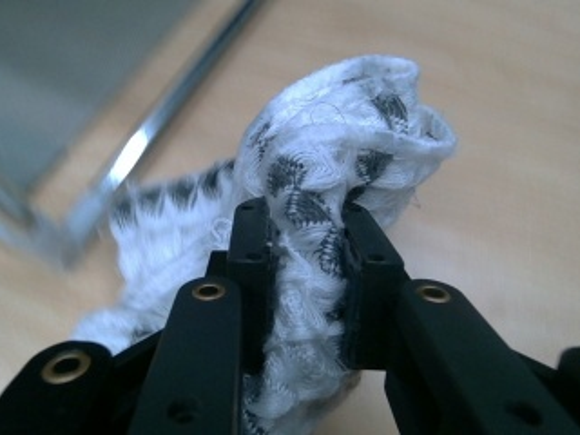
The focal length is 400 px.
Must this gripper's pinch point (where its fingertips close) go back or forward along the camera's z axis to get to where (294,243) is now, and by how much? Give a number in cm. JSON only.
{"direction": "back", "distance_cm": 2.4}

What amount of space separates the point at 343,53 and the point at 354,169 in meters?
0.127

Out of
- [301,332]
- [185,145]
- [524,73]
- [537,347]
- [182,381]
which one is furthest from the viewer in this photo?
[524,73]

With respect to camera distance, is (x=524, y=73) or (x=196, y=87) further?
(x=524, y=73)

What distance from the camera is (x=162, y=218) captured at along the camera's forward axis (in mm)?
136

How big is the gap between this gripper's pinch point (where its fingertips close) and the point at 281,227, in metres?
0.022

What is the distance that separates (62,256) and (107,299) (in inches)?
1.08

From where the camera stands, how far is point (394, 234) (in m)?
0.156

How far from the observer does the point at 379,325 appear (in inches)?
3.14

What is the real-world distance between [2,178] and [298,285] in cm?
14.0

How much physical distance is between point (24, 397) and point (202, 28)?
0.197 meters

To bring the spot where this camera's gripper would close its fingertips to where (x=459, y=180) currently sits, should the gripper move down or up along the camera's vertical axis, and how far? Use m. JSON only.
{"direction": "up", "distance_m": 0.022}

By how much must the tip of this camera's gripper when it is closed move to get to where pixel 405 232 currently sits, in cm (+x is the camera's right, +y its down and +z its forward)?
(4.3, 0.0, 4.4)

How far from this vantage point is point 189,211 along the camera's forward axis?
13.7 cm

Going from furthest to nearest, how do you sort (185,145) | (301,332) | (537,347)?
(185,145) > (537,347) > (301,332)

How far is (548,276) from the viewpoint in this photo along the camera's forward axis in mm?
153

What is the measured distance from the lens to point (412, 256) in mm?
152

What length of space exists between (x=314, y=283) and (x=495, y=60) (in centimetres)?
18.5

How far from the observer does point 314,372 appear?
0.082 meters

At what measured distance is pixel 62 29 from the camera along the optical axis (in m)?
0.195

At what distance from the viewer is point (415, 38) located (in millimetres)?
212

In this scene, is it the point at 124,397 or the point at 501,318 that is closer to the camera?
the point at 124,397

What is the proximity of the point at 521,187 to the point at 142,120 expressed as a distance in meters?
0.166

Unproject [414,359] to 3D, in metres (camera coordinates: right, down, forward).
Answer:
(0.020, 0.023, 0.066)

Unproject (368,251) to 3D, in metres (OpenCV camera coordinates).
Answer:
(0.016, 0.007, 0.080)

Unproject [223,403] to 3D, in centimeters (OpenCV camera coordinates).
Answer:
(-0.8, 2.4, 4.9)

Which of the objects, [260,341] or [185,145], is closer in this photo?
[260,341]
